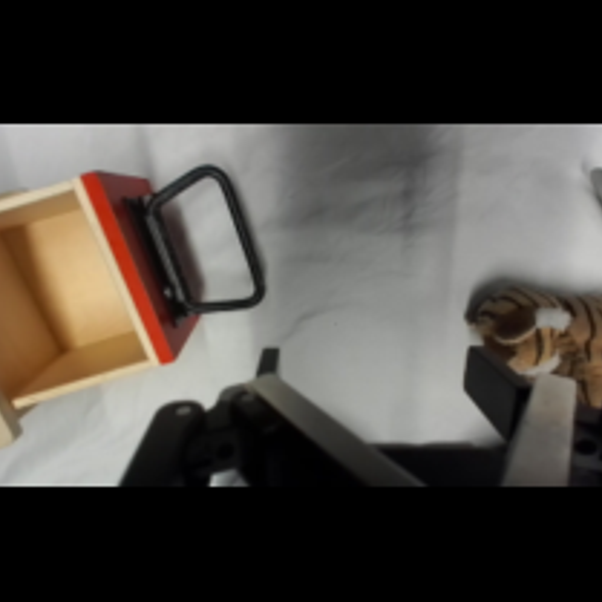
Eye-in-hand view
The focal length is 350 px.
The drawer at (70, 295) is at a depth of 287mm.
The real-world distance between the drawer at (70, 295) and the striped toy at (557, 329) is approximately 369mm.
Measured from the camera, point (131, 413) sits behind point (565, 191) by 62mm.
The striped toy at (557, 329) sits 238mm from the camera.
Along the camera's viewing axis, point (139, 177) is 252mm out.
The distance between the lens and point (7, 424) is 212mm.
Relative to the camera, point (15, 370) sits at a depth of 243mm.
Point (565, 191) and point (277, 272) are 227mm apart.
